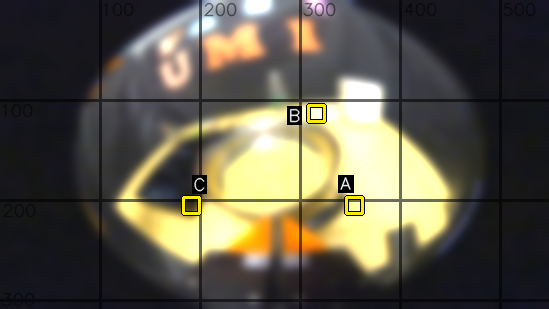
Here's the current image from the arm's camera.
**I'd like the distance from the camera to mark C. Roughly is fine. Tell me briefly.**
Around 0.20 m.

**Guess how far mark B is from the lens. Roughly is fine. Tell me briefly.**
Around 0.46 m.

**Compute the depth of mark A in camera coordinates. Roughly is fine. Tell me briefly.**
I'd estimate 0.17 m.

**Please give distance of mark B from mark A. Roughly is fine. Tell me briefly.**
It comes to 0.40 m.

